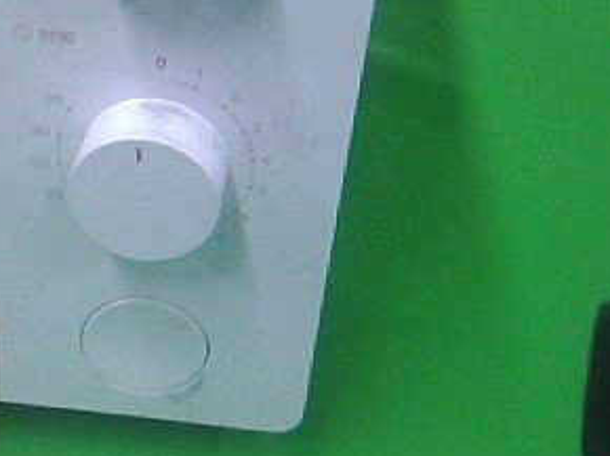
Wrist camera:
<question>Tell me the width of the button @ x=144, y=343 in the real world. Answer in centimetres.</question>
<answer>3.5 cm</answer>
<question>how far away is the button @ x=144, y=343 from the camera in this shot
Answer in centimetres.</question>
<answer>28.5 cm</answer>
